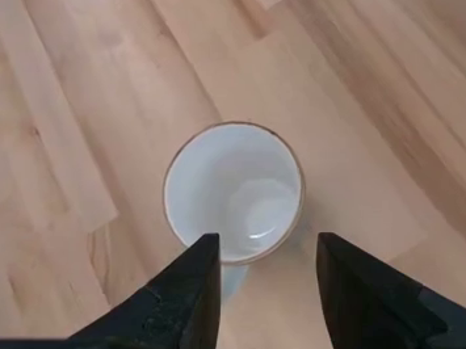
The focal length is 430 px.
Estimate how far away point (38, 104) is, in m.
0.48
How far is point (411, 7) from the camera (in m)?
0.40
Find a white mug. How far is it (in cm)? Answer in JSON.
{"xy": [234, 188], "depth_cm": 38.7}
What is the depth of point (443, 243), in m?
0.34
